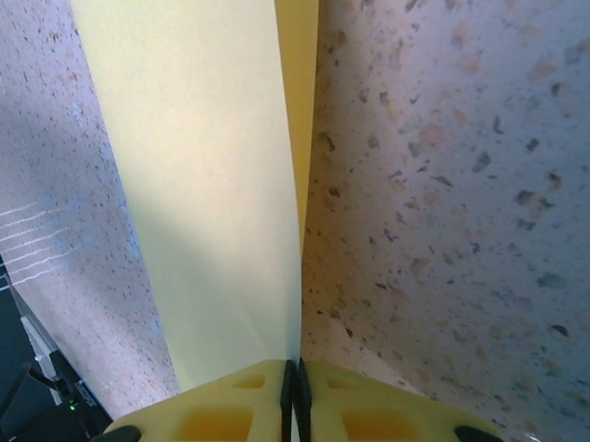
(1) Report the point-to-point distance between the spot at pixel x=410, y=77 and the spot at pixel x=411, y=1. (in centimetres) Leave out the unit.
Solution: 1.1
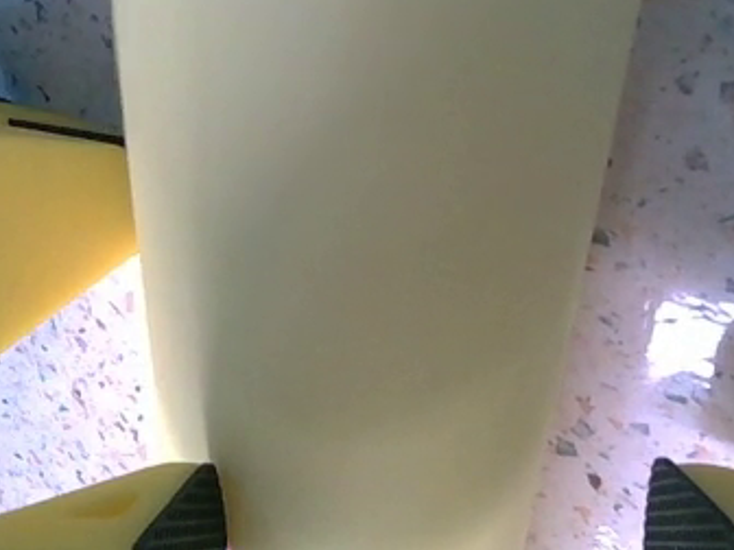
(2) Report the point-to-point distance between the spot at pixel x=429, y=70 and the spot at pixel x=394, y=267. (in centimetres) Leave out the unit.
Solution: 1.9
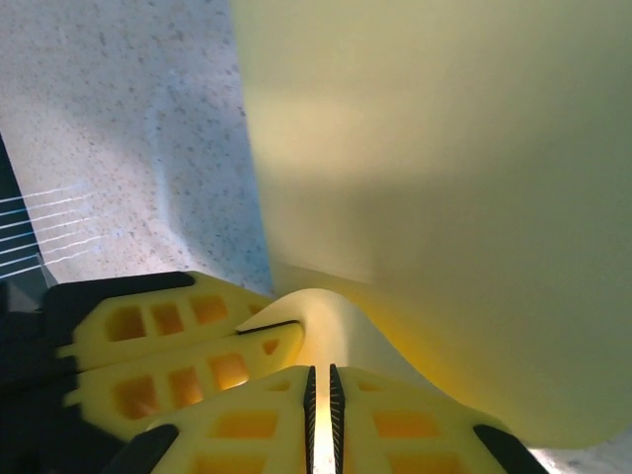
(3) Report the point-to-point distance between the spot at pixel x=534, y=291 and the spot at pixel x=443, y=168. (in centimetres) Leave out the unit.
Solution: 2.9
